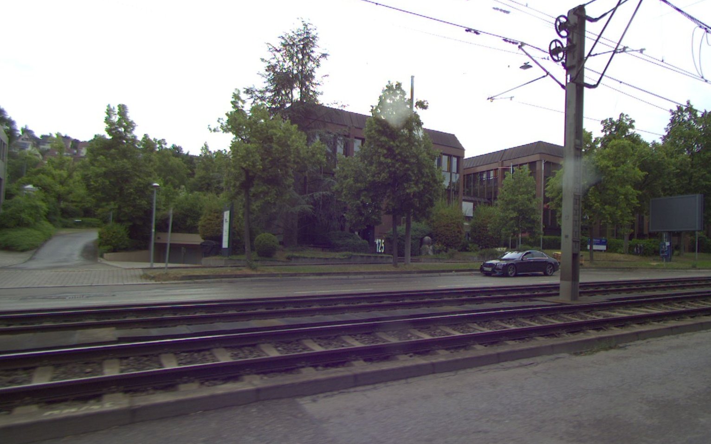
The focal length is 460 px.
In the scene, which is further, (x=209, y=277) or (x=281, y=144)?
(x=281, y=144)

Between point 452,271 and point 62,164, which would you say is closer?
point 452,271

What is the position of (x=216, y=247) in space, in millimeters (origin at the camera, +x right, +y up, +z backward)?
(-8322, -1440, -27309)

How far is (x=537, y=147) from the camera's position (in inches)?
1893

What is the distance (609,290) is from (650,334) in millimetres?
7082

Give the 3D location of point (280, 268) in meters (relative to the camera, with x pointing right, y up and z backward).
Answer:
(-3.62, -2.17, -22.08)

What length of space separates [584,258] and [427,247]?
12195 millimetres

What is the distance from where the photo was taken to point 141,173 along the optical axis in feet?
108

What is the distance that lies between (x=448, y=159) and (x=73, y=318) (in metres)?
38.8

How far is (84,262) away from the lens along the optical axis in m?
23.9

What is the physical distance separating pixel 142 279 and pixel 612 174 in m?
32.2

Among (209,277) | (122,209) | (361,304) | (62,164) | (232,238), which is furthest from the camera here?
(62,164)

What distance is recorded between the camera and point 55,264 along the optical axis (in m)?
22.6

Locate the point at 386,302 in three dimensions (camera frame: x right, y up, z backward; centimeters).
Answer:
(68, -172, -1006)

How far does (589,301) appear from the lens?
10.5 m

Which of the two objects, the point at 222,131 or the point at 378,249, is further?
the point at 378,249

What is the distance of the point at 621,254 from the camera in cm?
4076

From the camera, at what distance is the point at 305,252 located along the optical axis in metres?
27.9

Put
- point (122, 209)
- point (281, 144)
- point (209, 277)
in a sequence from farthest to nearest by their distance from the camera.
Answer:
point (122, 209) > point (281, 144) > point (209, 277)

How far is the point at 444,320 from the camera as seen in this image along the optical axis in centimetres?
832

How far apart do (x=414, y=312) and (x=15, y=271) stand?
1870 cm

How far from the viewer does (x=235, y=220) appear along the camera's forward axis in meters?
28.2

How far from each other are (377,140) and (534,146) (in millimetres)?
29723
